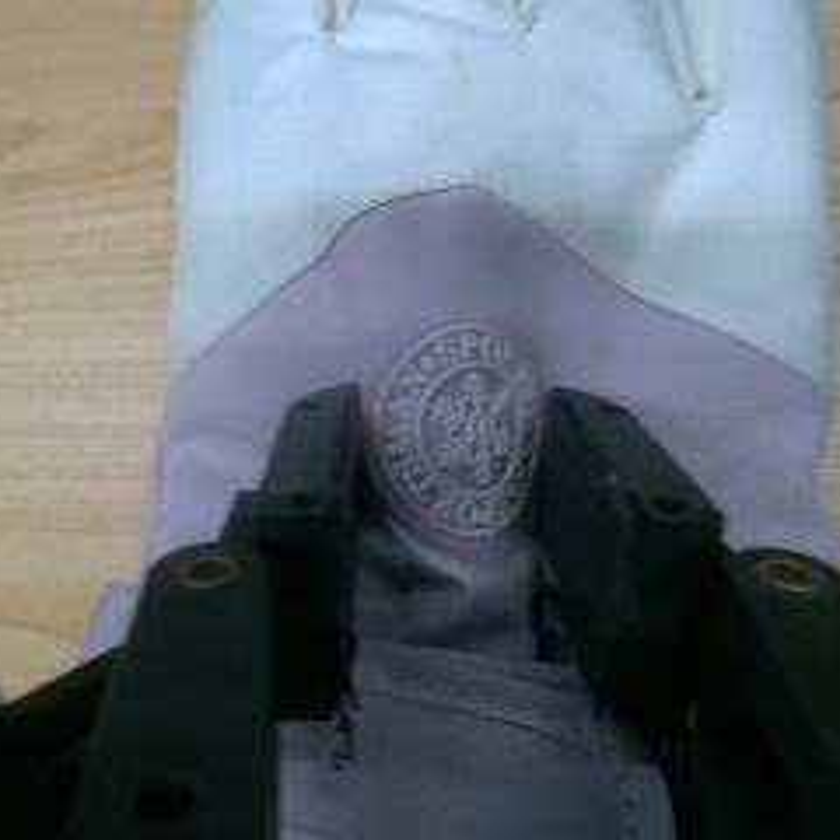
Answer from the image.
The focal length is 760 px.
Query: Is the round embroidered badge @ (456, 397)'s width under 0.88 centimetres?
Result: no
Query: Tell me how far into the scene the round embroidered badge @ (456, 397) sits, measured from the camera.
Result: 9.0 centimetres
